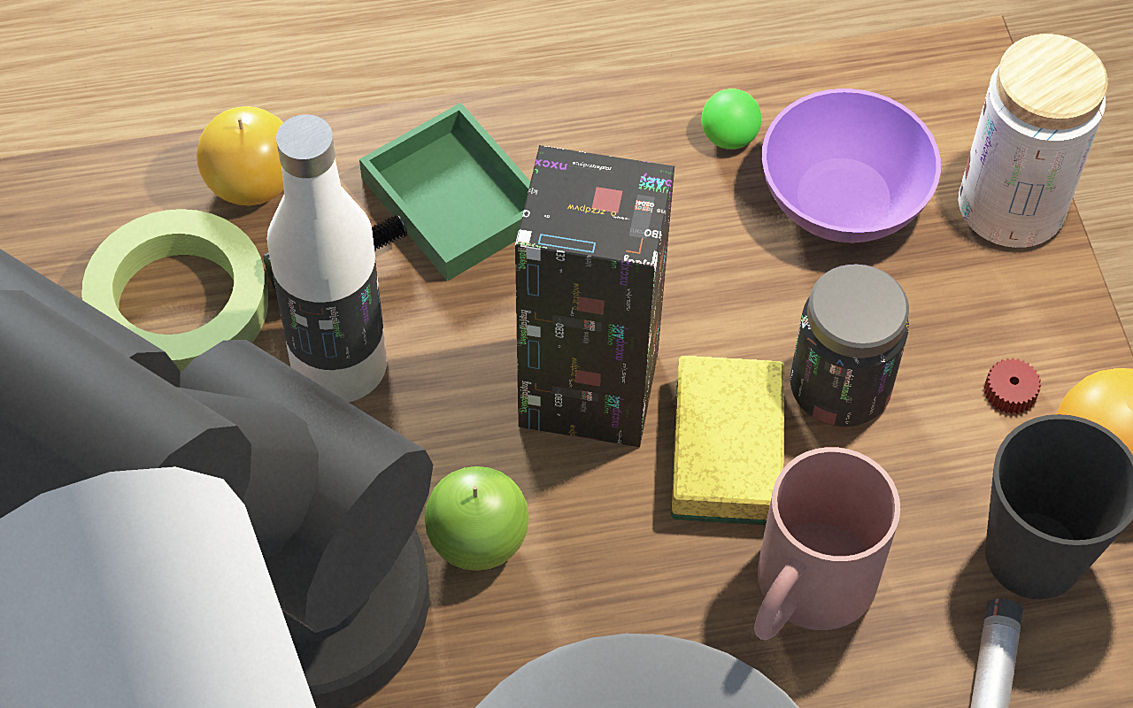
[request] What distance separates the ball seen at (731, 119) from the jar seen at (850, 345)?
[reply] 0.7 ft or so.
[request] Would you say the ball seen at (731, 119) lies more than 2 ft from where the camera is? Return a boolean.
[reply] True
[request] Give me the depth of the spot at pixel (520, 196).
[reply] About 4.6 ft from the camera.
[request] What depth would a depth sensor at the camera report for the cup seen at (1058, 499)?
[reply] That's 4.2 ft.
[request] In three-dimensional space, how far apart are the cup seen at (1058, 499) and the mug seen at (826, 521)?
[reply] They're about 0.5 ft apart.
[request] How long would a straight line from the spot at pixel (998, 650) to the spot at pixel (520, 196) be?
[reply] The distance is about 1.4 ft.
